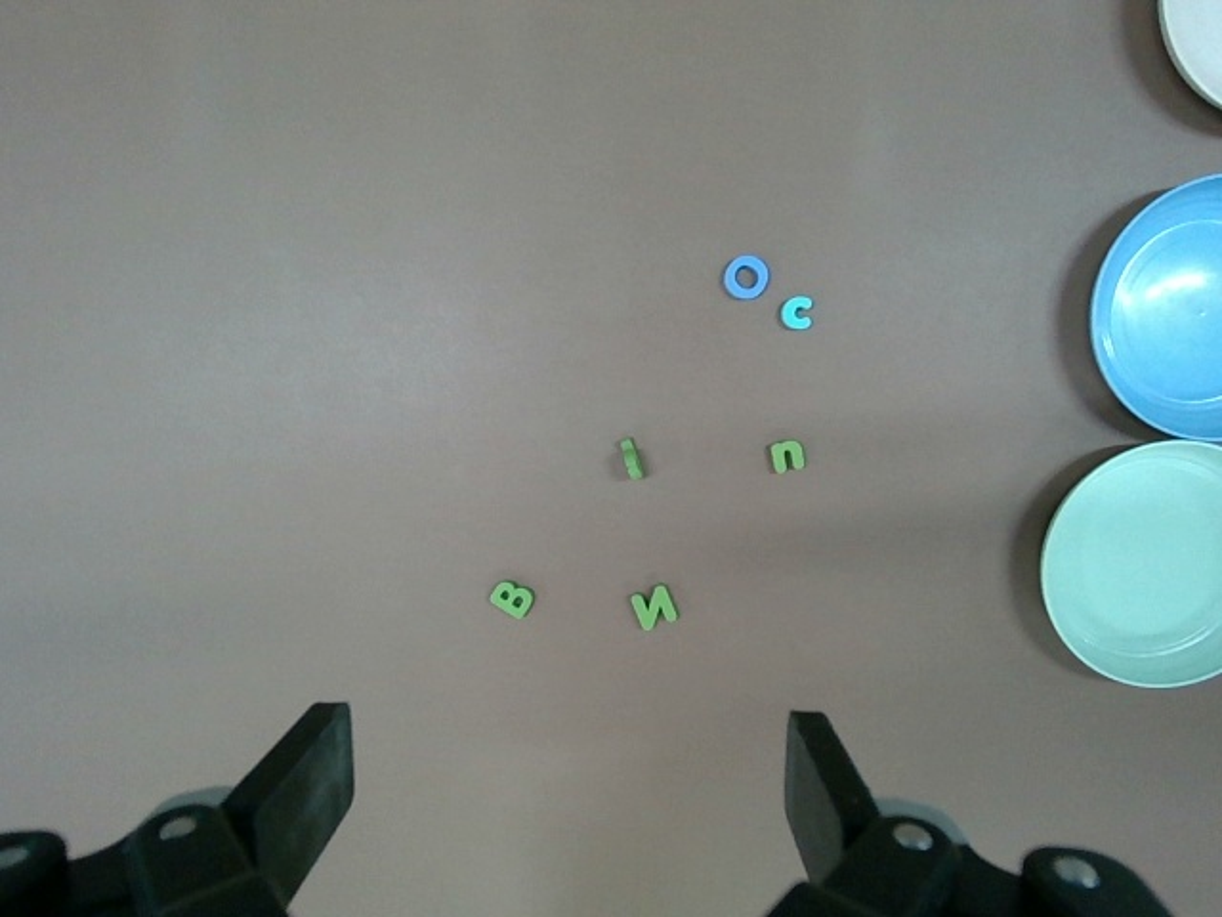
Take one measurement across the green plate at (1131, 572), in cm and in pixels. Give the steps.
Physical size ≈ 19.0 cm
Opposite edges: (1131, 449), (1131, 682)
Size in the image = 682 - 449 = 233 px
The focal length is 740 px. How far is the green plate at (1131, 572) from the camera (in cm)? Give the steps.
Distance from the camera = focal length · physical size / size in the image = 740 · 19.0 / 233 = 60.3 cm
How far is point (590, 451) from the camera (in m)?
0.60
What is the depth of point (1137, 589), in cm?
60.0
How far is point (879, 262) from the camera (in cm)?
57.7
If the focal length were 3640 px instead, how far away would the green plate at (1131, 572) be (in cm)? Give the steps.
Distance from the camera = focal length · physical size / size in the image = 3640 · 19.0 / 233 = 296.8 cm
